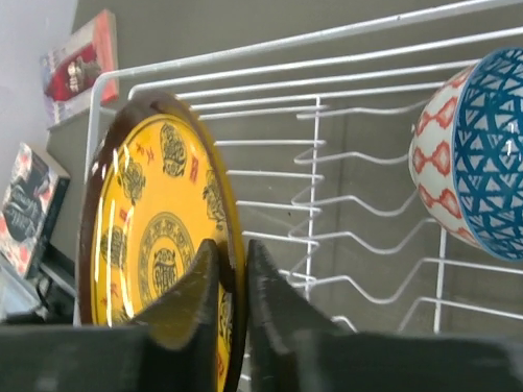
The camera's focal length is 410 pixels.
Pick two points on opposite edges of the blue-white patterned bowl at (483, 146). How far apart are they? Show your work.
Actual span ≈ 10.2 cm
Opposite edges: (478, 246), (489, 56)
Span in pixels = √((489 - 478)² + (246 - 56)²) = 190 px
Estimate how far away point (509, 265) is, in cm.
29.0
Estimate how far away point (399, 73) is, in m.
0.348
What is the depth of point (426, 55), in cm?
33.5
